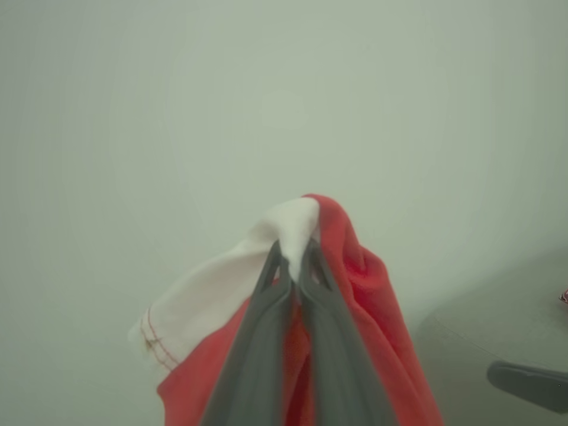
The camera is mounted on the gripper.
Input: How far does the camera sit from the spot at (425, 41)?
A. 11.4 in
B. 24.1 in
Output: B.
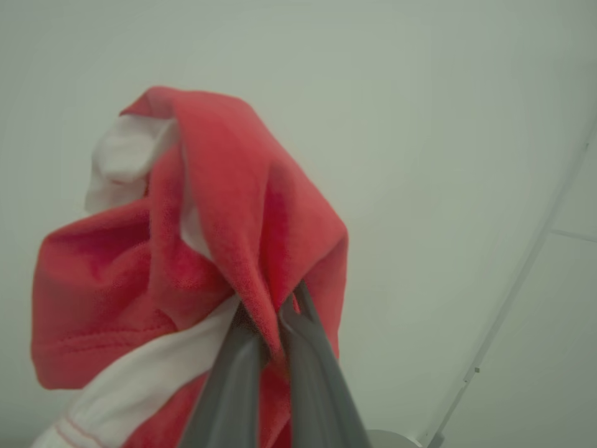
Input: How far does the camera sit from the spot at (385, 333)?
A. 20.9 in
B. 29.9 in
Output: B.
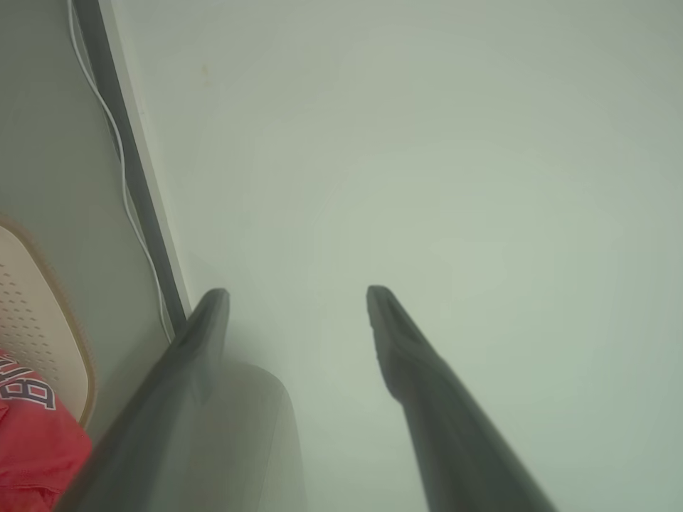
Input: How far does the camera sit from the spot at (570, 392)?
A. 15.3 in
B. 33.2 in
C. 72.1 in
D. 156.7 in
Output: B.
